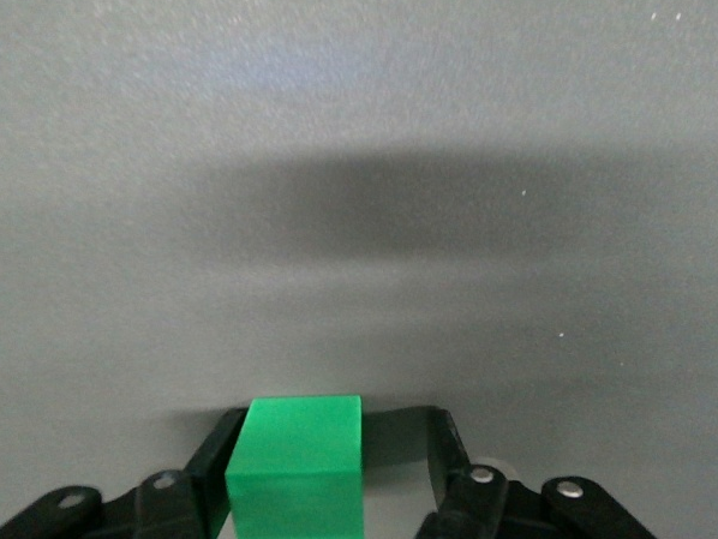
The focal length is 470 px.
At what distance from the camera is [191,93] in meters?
0.118

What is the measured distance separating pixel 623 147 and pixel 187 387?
141mm

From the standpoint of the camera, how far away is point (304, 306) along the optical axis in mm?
134

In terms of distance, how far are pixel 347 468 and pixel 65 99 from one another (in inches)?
4.66

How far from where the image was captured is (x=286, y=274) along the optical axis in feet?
0.432

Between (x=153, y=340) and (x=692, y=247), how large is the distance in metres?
0.157

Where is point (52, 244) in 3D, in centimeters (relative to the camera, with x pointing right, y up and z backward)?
(-8.5, 0.7, -12.9)

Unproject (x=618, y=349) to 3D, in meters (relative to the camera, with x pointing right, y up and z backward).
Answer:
(0.078, -0.024, -0.138)

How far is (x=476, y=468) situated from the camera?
113mm

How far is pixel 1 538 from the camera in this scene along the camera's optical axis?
0.094 m

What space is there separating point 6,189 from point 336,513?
123 millimetres

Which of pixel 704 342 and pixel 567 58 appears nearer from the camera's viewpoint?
pixel 567 58

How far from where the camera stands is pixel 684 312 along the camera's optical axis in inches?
5.29

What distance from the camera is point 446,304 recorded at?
5.27 inches

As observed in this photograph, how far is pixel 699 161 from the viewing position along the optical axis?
0.401ft

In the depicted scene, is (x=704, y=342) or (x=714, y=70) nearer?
(x=714, y=70)

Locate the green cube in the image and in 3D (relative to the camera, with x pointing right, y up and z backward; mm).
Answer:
[299, 472], at (-15, -52, -119)
